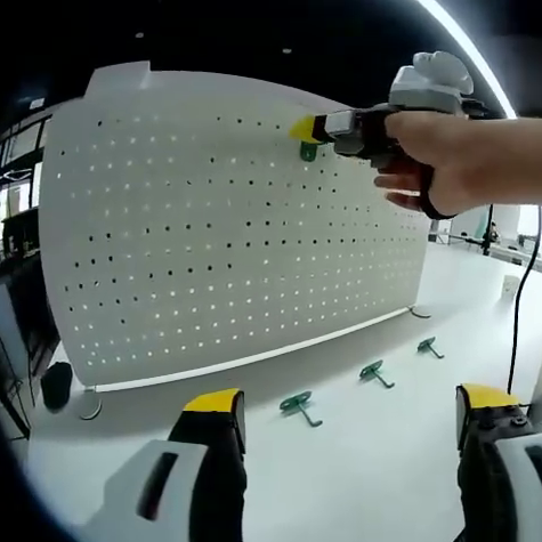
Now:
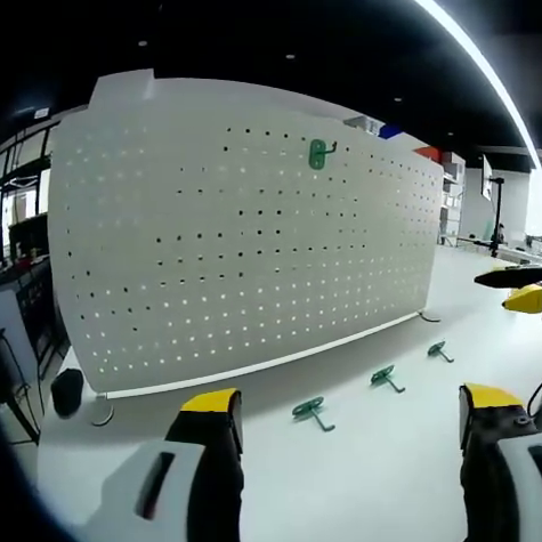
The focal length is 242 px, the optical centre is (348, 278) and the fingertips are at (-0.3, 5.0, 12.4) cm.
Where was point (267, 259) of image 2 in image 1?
[256, 251]
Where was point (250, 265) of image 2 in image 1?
[239, 257]
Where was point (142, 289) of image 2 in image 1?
[130, 280]
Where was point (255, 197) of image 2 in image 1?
[244, 188]
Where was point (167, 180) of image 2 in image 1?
[159, 171]
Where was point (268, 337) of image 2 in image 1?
[256, 330]
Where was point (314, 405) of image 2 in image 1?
[301, 399]
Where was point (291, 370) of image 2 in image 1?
[279, 364]
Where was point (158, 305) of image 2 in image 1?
[146, 296]
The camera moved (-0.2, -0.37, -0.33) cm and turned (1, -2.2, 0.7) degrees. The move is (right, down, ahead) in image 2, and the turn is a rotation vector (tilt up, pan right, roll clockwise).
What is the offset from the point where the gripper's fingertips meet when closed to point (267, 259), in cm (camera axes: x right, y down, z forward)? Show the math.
Match in image 1: (256, 251)
Lens distortion: small
With the camera's turn undone = (256, 251) rotated by (-1, 2.2, -0.7) degrees = (266, 257)
Parallax in y = 257 - 259 = -2 px, too small to triangulate
Depth ≈ 30.4 cm
Right of the camera ≈ -10.6 cm
Down from the camera ≈ -2.5 cm
Offset = (right, down, depth) - fingertips = (-10.6, -2.5, 30.4) - (-0.3, 5.0, 12.4) = (-10.3, -7.5, 18.0) cm
Between the fingers? no
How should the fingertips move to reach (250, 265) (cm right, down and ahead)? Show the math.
Match in image 1: (239, 257)
Lens distortion: small
With the camera's turn undone = (239, 257) rotated by (-1, 2.2, -0.7) degrees = (250, 263)
Parallax in y = 263 - 265 = -2 px, too small to triangulate
Depth ≈ 29.1 cm
Right of the camera ≈ -12.5 cm
Down from the camera ≈ -1.7 cm
Offset = (right, down, depth) - fingertips = (-12.5, -1.7, 29.1) - (-0.3, 5.0, 12.4) = (-12.2, -6.7, 16.7) cm
Between the fingers? no
